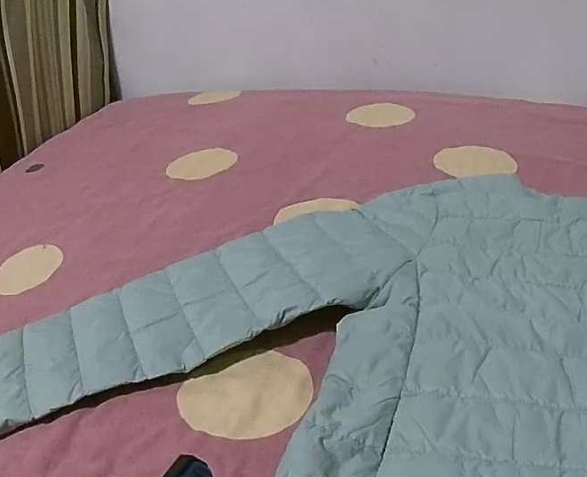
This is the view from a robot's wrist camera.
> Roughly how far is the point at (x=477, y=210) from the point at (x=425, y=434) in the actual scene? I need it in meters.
~0.279m
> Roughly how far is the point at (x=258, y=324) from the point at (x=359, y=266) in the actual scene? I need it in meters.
~0.110m
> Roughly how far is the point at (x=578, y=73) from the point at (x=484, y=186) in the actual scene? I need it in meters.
~0.449m
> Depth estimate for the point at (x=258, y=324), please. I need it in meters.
~0.443m
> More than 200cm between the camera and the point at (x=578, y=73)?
no
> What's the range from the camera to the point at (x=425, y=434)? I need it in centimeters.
~33.3cm
